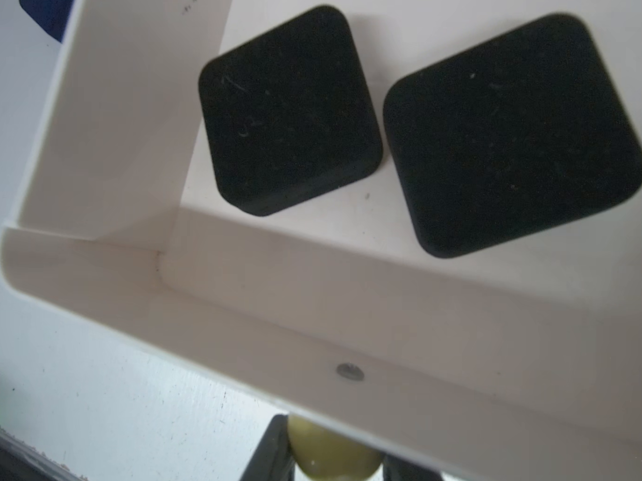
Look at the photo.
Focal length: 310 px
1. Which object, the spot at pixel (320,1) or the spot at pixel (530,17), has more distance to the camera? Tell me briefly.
The spot at pixel (320,1), it's more distant.
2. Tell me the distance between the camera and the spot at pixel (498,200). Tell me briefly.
That's 9.8 centimeters.
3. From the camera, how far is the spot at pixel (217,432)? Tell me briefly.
The camera is 21.6 centimeters from the spot at pixel (217,432).
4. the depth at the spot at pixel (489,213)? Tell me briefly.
Roughly 9.8 centimeters from the viewpoint.
